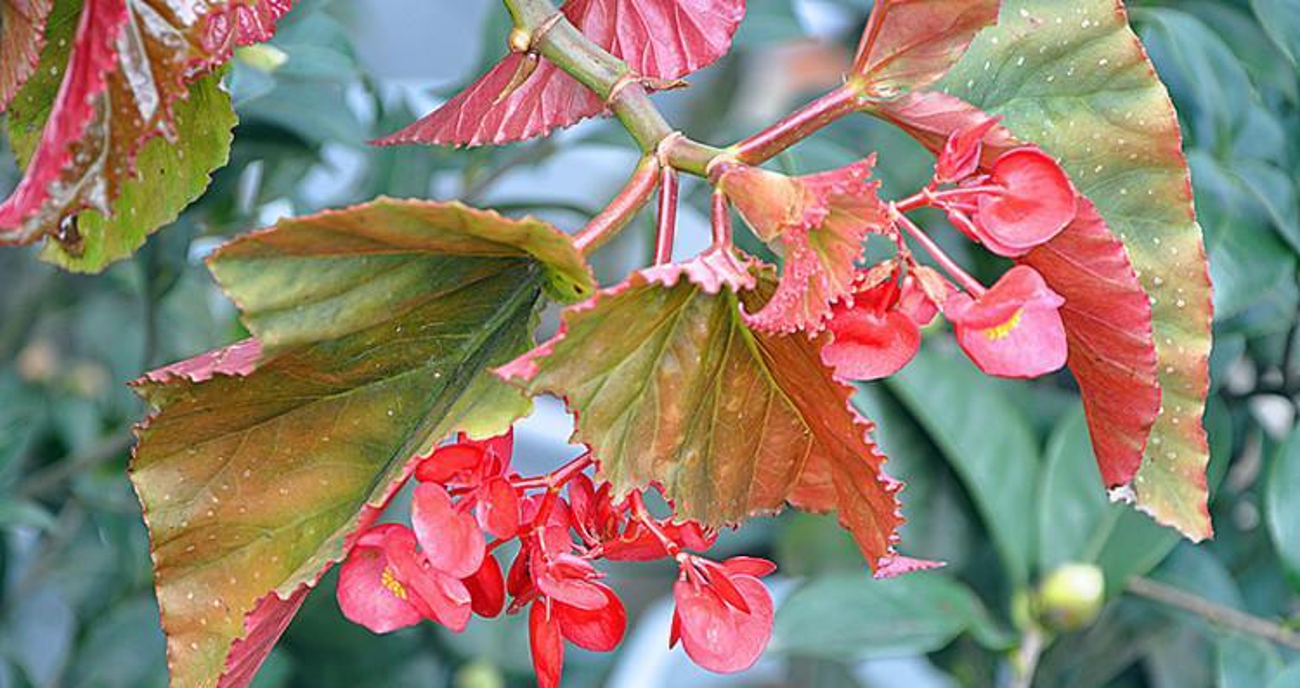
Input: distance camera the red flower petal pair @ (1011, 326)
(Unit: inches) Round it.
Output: About 17 inches.
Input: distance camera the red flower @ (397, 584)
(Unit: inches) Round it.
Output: About 18 inches.
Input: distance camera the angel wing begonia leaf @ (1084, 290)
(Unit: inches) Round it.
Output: About 18 inches.
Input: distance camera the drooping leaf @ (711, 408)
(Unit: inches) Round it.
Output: About 18 inches.
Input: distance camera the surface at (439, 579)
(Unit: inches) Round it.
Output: About 18 inches.
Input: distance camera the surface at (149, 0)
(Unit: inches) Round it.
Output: About 16 inches.
